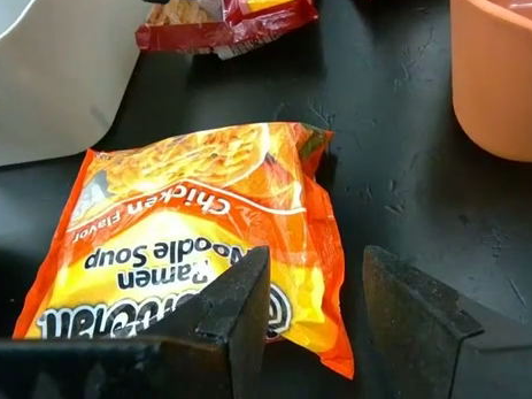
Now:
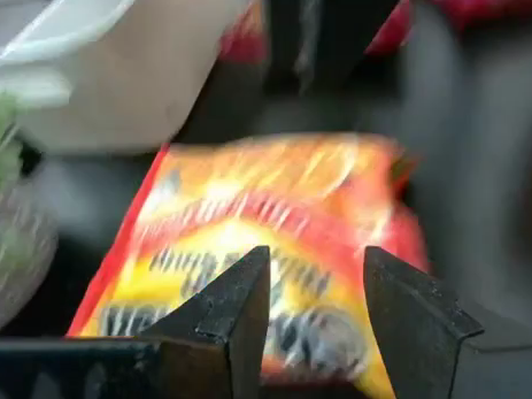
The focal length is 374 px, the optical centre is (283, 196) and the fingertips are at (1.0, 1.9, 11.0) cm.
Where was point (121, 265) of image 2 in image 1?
[57, 270]
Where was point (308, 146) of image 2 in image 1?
[227, 133]
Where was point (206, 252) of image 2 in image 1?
[138, 246]
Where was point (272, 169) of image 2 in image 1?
[195, 159]
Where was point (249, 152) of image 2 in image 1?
[173, 145]
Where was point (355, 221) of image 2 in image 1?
[273, 199]
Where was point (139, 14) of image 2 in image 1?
[43, 17]
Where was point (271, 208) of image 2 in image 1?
[196, 197]
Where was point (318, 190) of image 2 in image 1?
[238, 174]
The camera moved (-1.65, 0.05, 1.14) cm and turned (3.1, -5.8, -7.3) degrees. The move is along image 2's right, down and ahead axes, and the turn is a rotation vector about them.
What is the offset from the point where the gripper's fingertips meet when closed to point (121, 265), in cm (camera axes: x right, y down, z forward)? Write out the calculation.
In image 1: (57, 270)
Lens distortion: small, but the shift is too small to rely on once the turn is undone
Depth ≈ 15.0 cm
Right of the camera = (x − centre x) × depth ÷ focal length = (121 − 283) × 15.0 ÷ 374 = -6.5 cm
Down from the camera = (y − centre y) × depth ÷ focal length = (265 − 196) × 15.0 ÷ 374 = 2.8 cm
Offset = (right, down, depth) − fingertips = (-6.5, 2.8, 15.0) − (1.0, 1.9, 11.0) = (-7.5, 0.9, 4.0) cm
Between the fingers? no
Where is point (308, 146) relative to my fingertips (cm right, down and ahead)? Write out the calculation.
In image 1: (227, 133)
Lens distortion: small
Without the rotation = (227, 133) rotated by (-3.1, 5.8, 7.3) degrees = (272, 150)
Disparity in x = 272 − 308 = -36 px
Pixels from centre = 272 − 283 = -11 px
Depth = (focal length × move right − pixels from centre × move ahead) ÷ disparity = (374 × (-1.65) − (-11) × 1.14) ÷ (-36) = (-617.1 − (-12.54)) ÷ (-36) = -604.56 ÷ (-36) = 16.8 cm
Right of the camera = (x − centre x) × depth ÷ focal length = (308 − 283) × 16.8 ÷ 374 = 1.1 cm
Down from the camera = (y − centre y) × depth ÷ focal length = (146 − 196) × 16.8 ÷ 374 = -2.2 cm
Offset = (right, down, depth) − fingertips = (1.1, -2.2, 16.8) − (1.0, 1.9, 11.0) = (0.1, -4.1, 5.8) cm
Between the fingers? no
